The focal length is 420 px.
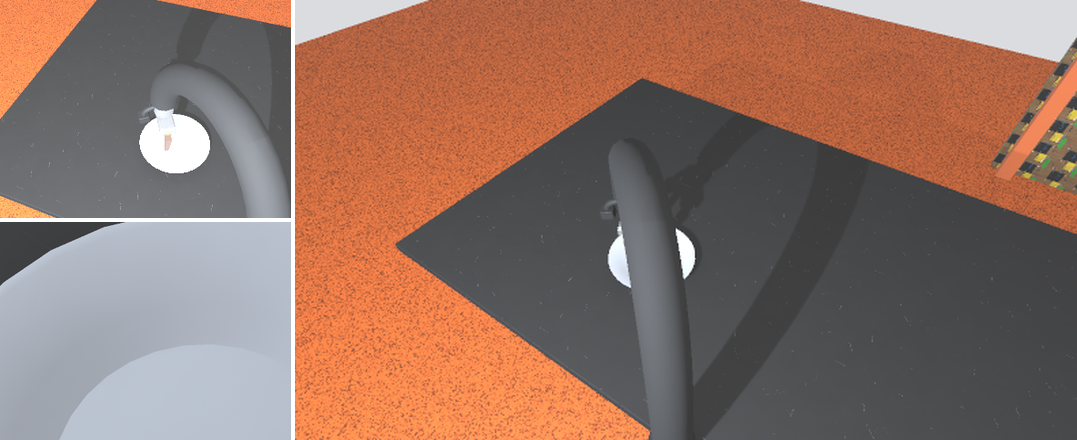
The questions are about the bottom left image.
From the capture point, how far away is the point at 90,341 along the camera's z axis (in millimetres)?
158

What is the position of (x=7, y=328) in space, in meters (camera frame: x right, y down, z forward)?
(-0.047, -0.001, 0.151)

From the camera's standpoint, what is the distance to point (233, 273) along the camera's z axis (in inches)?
5.58

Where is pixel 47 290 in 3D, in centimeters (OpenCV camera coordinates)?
(-3.3, -1.4, 14.7)

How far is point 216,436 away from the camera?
0.535 feet

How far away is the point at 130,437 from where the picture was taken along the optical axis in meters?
0.168

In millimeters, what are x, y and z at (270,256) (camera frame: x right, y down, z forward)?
(42, -25, 136)

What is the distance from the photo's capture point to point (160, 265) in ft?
0.469

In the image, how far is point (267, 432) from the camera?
0.160 metres

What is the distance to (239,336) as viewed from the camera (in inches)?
6.07

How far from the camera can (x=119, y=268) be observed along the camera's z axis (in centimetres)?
14.4

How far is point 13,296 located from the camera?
14.6 centimetres
